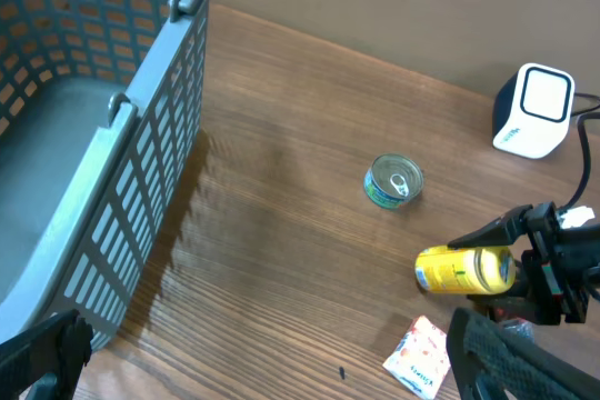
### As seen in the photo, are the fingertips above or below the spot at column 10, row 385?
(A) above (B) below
(A)

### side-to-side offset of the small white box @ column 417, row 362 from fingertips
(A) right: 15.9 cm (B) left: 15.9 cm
(A)

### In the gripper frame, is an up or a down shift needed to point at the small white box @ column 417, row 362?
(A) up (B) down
(B)

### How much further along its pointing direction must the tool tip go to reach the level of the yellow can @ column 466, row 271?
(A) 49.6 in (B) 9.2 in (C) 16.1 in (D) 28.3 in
(B)

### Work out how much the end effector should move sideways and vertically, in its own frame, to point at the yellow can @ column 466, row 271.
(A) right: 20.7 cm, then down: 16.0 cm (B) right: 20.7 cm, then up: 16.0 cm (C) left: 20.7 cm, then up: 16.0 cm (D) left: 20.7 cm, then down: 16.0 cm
(A)

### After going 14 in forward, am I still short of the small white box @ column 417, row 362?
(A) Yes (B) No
(B)

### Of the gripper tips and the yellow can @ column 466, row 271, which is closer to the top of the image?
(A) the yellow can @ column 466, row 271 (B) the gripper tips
(A)

